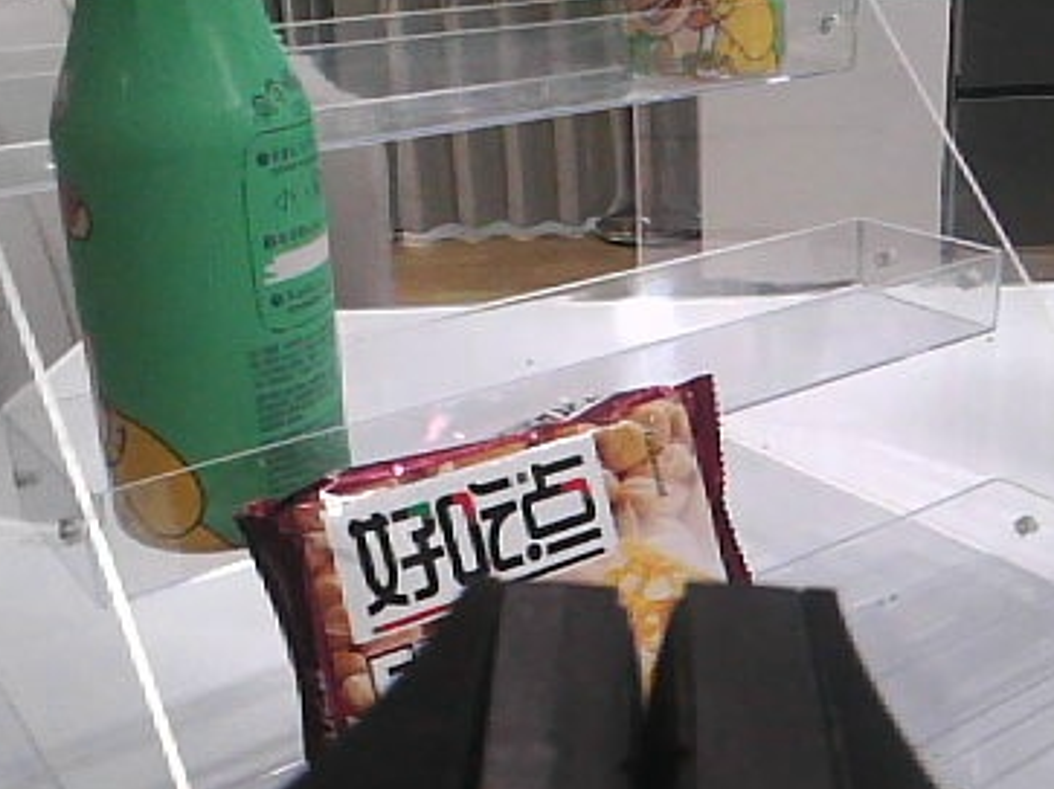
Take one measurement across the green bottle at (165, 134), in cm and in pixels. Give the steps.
True span: about 6.3 cm
Opposite edges: (53, 153), (308, 112)
Apparent span = sqrt((308 - 53)^2 + (153 - 112)^2) = 258 px
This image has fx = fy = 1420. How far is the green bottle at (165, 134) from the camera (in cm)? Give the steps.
Distance = focal length * true span / apparent span = 1420 * 6.3 / 258 = 34.7 cm
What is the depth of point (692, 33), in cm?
54.3
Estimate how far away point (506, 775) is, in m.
0.088
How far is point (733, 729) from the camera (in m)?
0.092
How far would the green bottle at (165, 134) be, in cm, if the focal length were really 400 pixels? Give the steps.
Distance = focal length * true span / apparent span = 400 * 6.3 / 258 = 9.8 cm
